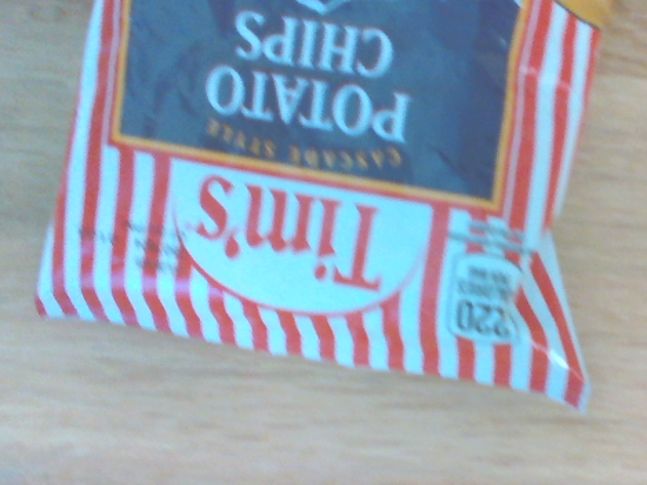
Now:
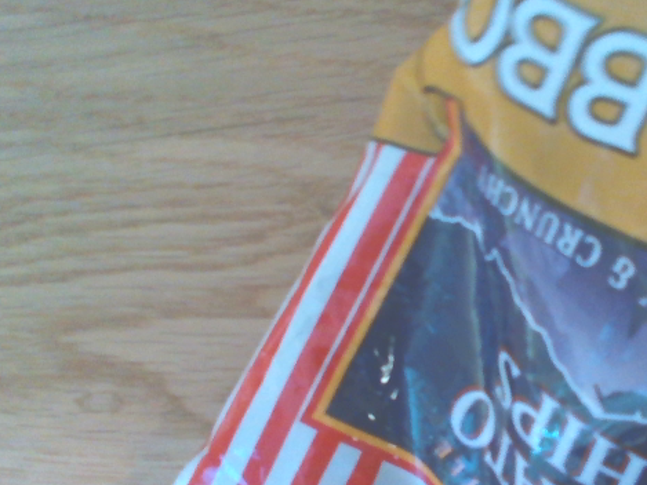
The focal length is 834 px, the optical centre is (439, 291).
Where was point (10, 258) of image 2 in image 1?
out of view
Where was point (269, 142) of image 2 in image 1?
out of view
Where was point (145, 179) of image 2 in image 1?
out of view
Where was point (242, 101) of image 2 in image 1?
out of view
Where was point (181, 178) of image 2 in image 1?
out of view
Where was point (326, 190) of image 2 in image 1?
out of view
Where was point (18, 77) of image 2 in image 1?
out of view
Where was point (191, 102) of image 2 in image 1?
out of view
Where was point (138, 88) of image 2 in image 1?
out of view
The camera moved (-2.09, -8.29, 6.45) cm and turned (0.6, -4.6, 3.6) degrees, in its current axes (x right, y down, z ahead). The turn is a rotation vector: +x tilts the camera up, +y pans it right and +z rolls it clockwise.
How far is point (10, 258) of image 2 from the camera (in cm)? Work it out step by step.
Same point in image 1: out of view, so can't triangulate
Depth ≈ 16.8 cm
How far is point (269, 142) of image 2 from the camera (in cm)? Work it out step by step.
Same point in image 1: out of view, so can't triangulate
Depth ≈ 16.5 cm
